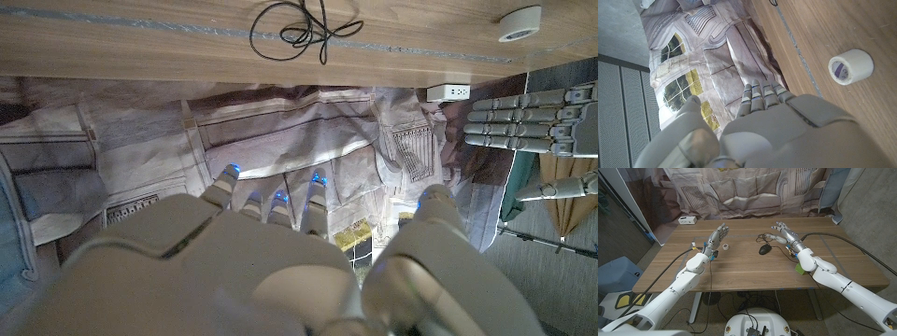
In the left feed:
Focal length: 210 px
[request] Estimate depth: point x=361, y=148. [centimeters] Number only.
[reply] 70
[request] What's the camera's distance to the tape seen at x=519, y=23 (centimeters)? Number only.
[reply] 28
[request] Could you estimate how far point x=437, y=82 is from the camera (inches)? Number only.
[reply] 27
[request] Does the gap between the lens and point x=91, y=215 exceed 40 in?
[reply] no
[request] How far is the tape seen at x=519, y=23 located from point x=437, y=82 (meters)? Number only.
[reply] 0.45
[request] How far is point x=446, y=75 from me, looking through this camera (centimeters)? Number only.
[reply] 63
